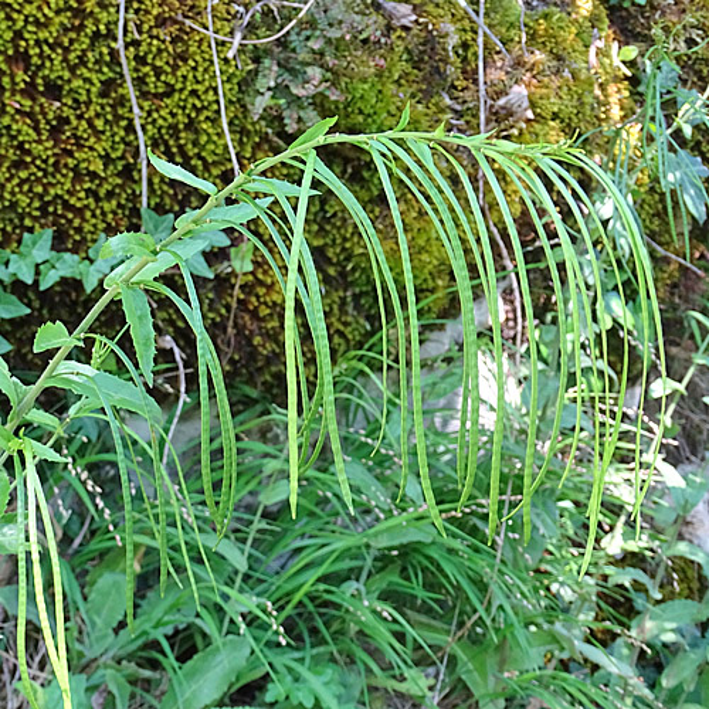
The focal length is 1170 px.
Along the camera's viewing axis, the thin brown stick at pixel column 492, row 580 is 64.9 cm out.
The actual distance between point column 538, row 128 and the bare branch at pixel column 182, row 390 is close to 29.5 cm.
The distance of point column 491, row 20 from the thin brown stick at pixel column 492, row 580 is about 36.4 cm.
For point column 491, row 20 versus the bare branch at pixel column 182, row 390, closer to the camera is the bare branch at pixel column 182, row 390.
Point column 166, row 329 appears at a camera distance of 68.9 cm.
